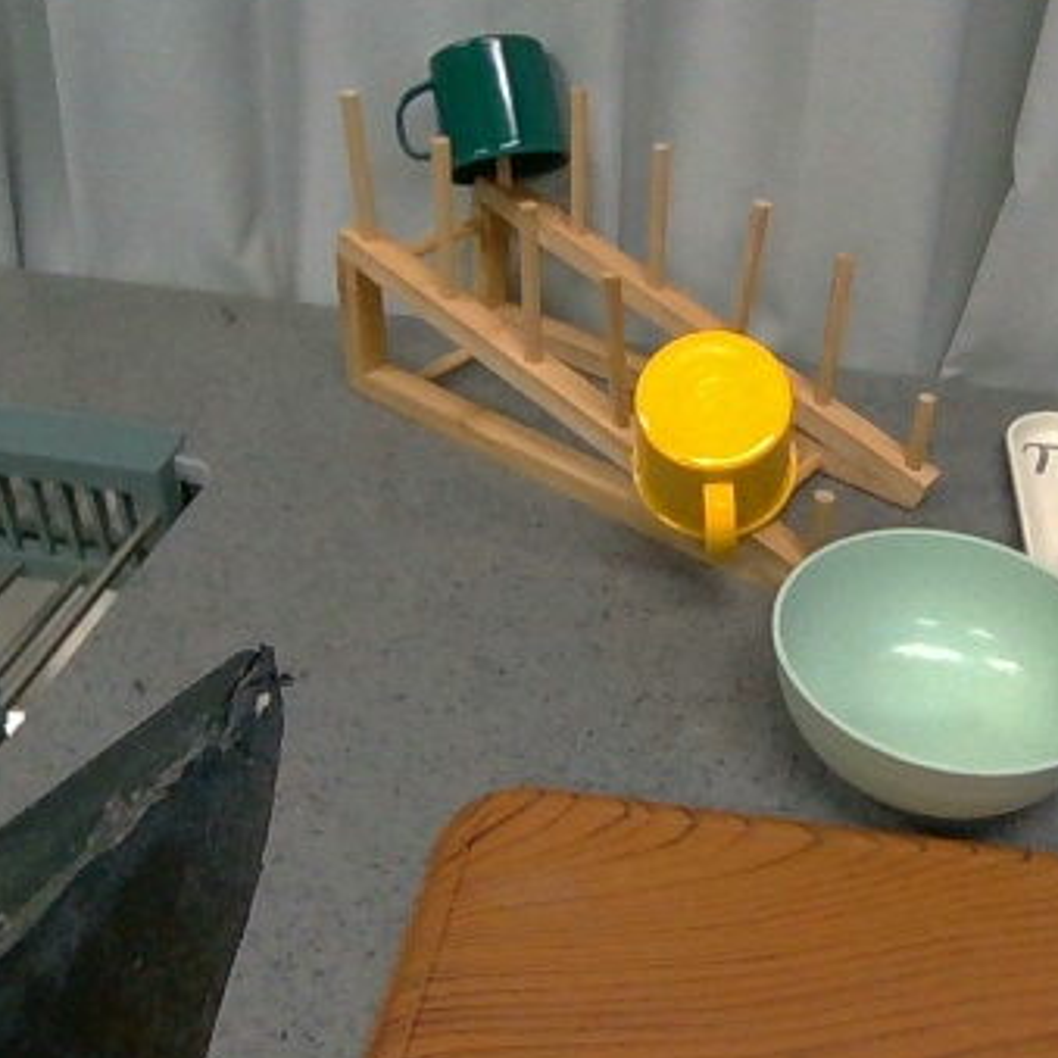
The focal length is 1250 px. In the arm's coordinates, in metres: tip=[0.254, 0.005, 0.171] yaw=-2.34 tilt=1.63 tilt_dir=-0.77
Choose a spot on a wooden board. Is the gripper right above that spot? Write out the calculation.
Wooden board: at (656, 1000)
Going straight down, the gripper lands: below the image
Offset right in the image ≈ -0.008 m
Offset up in the image ≈ 0.195 m
Image right, in the arm's axes = (cos(yaw), sin(yaw)) = (cos(-2.34), sin(-2.34)) = (-0.696, -0.718)
Image up, in the arm's axes = (-sin(yaw), cos(yaw)) = (0.718, -0.696)
Move = offset right · image right + offset up · image up = -0.008 · (-0.696, -0.718) + 0.195 · (0.718, -0.696) = (0.146, -0.130) m
New position = tip + move = (0.254, 0.005) + (0.146, -0.130) = (0.400, -0.125) m
Length of the move = √(0.146² + (-0.130)²) = 0.195 m
Lined up (within 0.02 m)? 0.195 ≥ 0.02, so no
